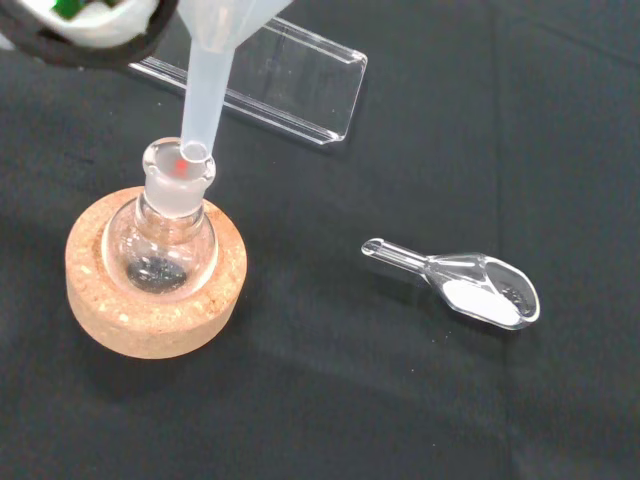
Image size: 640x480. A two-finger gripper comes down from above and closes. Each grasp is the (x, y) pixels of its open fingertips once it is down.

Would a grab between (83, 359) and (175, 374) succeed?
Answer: No

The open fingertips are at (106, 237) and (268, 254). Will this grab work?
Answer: No

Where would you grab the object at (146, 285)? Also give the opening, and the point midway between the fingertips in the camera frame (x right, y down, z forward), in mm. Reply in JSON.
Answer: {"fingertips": [[119, 155], [242, 182]], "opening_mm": 45, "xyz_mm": [-52, -27, 228]}

